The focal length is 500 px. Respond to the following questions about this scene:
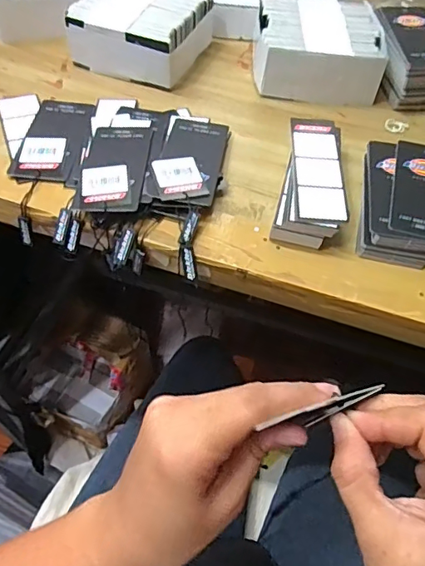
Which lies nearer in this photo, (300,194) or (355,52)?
(300,194)

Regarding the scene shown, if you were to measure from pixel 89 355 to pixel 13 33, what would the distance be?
0.72m

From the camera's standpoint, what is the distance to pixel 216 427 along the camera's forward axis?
199mm

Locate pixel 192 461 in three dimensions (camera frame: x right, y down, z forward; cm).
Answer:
(-0.8, 6.9, 19.7)

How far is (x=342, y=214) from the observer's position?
0.36 m

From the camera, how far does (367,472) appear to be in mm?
207

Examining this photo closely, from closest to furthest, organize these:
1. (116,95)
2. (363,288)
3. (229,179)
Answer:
1. (363,288)
2. (229,179)
3. (116,95)

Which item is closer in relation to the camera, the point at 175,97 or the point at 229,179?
the point at 229,179

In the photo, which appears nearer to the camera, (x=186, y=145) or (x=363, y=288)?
(x=363, y=288)

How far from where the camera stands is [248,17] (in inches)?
21.53

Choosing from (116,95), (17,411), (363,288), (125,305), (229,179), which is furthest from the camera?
(125,305)

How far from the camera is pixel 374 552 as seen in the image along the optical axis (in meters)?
0.20

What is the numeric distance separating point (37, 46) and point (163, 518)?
0.49 m

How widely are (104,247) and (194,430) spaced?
221 millimetres

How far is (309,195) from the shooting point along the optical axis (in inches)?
14.67

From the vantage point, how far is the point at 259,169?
1.425 ft

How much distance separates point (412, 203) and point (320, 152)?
82 mm

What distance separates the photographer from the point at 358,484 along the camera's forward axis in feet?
0.68

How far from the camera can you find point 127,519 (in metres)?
0.22

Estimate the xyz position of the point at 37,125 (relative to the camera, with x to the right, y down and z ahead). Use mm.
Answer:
(-157, -141, 448)

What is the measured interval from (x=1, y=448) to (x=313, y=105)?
1061 millimetres

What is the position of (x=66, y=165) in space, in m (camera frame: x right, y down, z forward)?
(-0.121, -0.098, 0.416)

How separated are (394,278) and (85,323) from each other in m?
0.93
